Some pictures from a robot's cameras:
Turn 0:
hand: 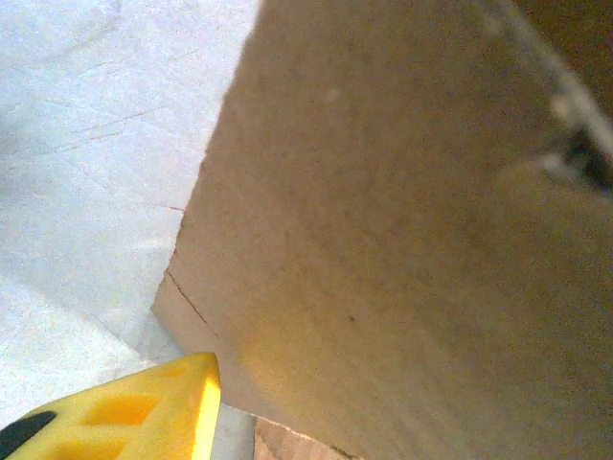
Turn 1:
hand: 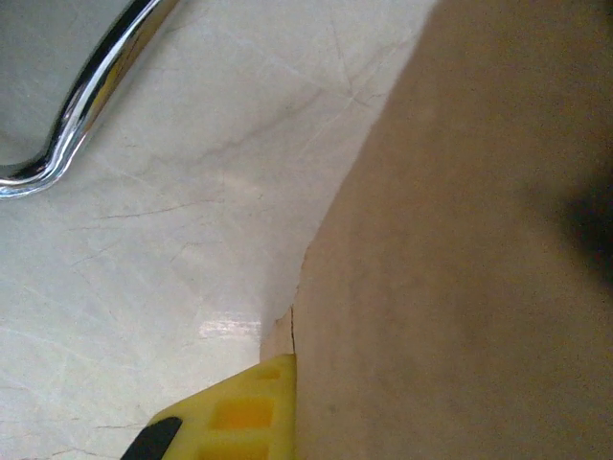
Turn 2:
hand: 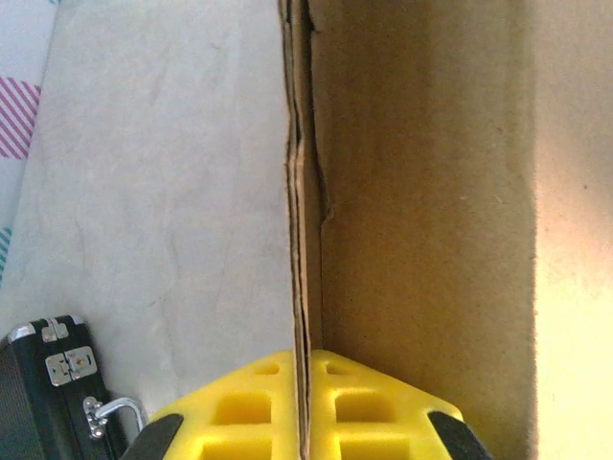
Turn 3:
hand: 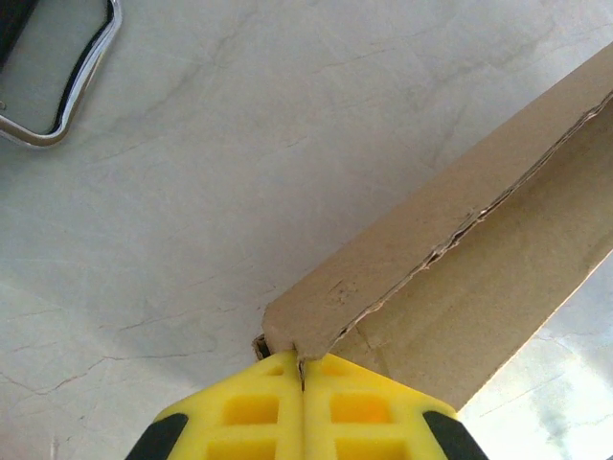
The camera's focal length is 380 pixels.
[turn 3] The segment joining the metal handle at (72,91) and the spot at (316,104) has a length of 5.8 in.
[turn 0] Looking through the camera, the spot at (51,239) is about 6.2 in away.
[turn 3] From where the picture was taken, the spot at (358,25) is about 10.9 in away.
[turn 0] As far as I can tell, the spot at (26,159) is 6.6 in from the camera.
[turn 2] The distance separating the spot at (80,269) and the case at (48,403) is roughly 5.1 in.
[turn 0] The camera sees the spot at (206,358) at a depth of 3.4 in.
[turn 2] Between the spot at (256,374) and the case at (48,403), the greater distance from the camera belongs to the case at (48,403).
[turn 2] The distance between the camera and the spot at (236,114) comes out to 11.4 in.
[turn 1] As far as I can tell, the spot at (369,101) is 5.0 in from the camera.
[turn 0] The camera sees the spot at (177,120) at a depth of 7.8 in.
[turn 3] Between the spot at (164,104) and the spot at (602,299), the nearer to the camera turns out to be the spot at (164,104).
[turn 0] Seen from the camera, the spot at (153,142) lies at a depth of 7.5 in.
